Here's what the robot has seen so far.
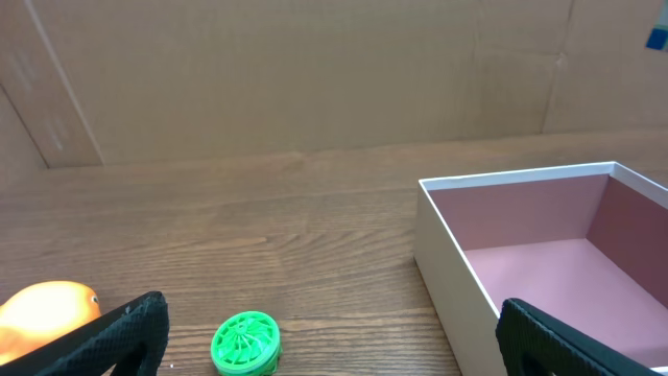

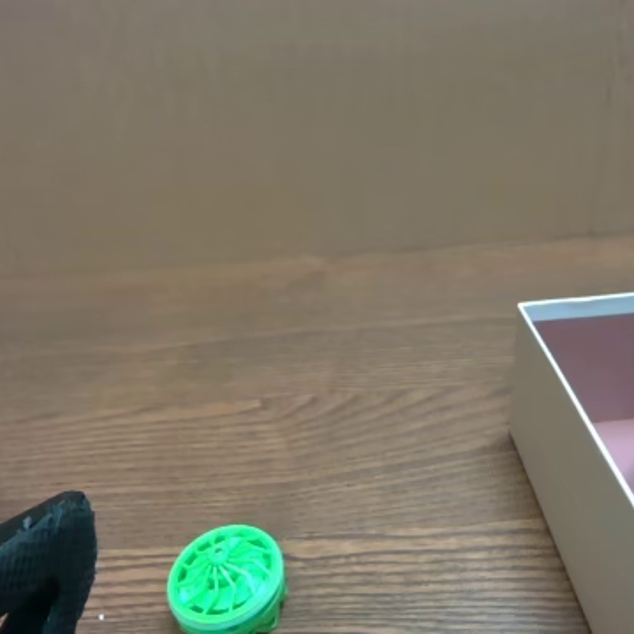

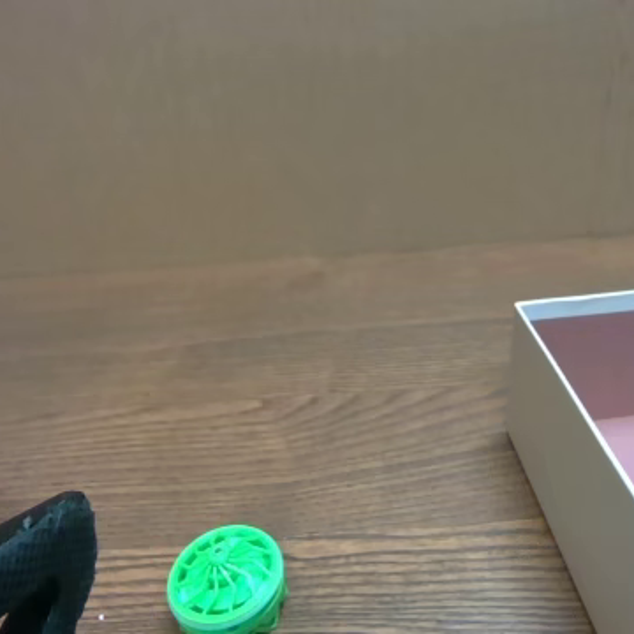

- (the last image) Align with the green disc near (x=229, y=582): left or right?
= left
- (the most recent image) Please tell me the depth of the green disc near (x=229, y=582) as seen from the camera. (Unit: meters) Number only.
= 0.246
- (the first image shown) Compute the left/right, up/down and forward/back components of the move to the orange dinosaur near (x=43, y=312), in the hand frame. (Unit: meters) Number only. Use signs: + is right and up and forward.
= (-0.224, -0.126, 0.118)
